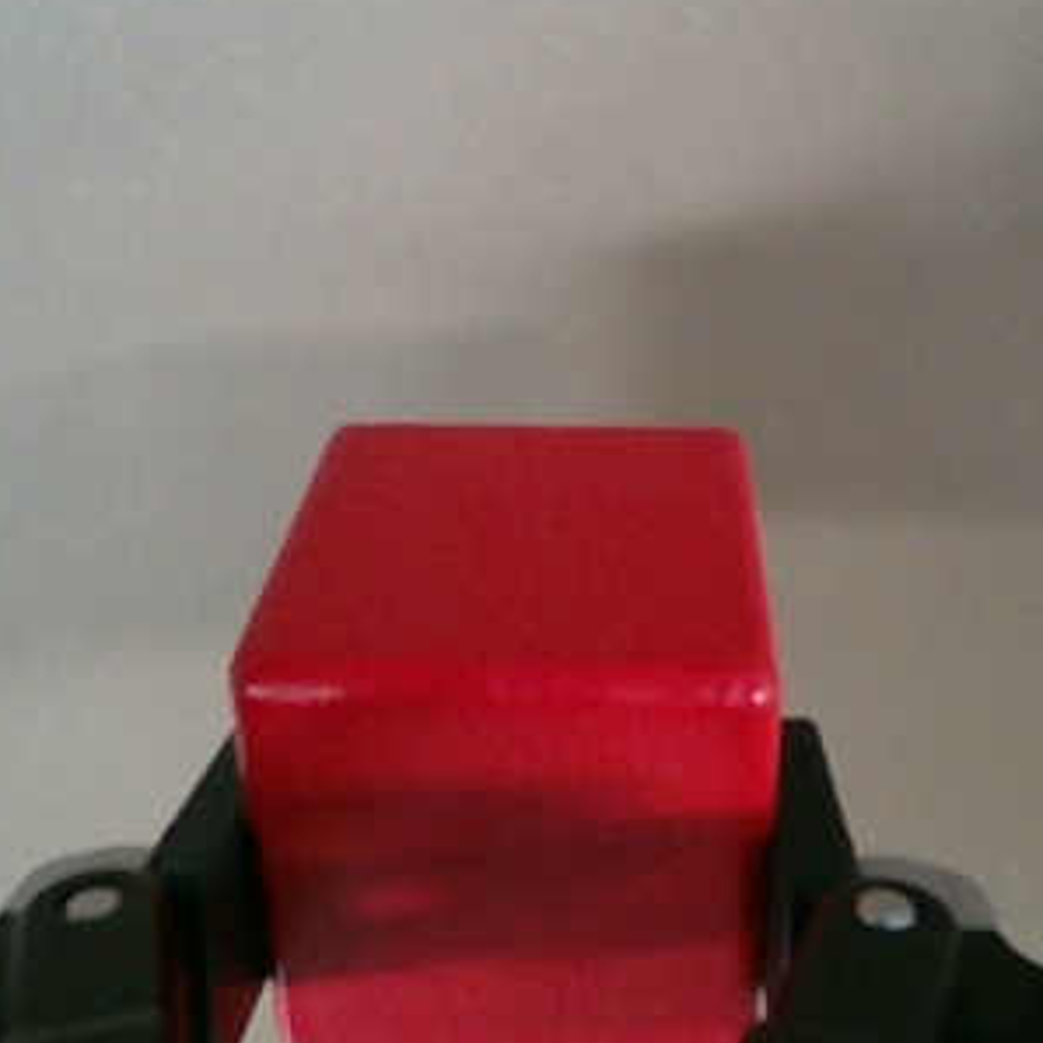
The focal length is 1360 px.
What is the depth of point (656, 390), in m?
0.229
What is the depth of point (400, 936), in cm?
12.8
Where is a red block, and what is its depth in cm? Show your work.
Pixel: (509, 656)
Edges: (239, 742), (775, 742)
Apparent size = 775 - 239 = 536 px
True size ≈ 4.8 cm
Depth = focal length · true size / apparent size = 1360 · 4.8 / 536 = 12.2 cm
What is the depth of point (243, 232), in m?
0.225
